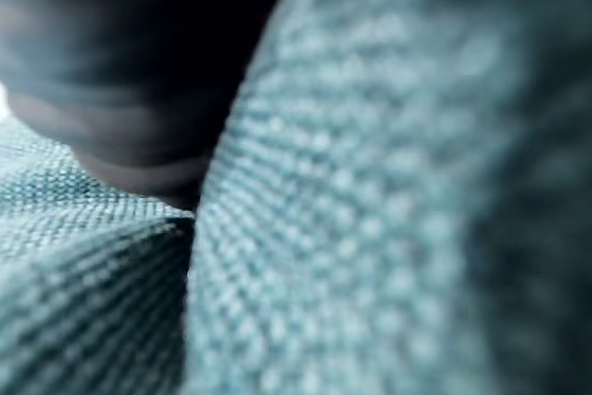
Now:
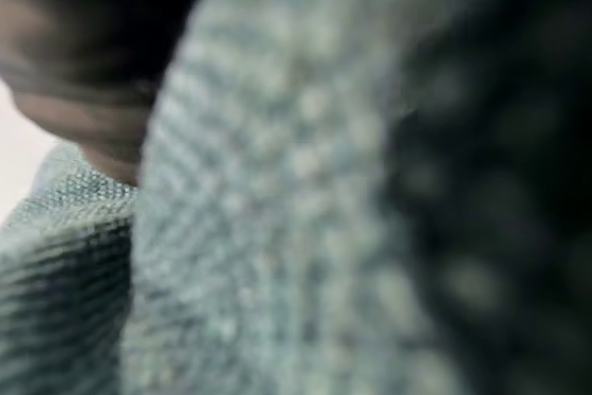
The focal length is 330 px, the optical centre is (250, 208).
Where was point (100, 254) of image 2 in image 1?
on the gripper
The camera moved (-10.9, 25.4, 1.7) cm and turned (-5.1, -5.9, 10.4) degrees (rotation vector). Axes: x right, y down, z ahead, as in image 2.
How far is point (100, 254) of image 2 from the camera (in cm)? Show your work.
In image 1: it moves with the camera, so can't triangulate
Depth ≈ 5.6 cm
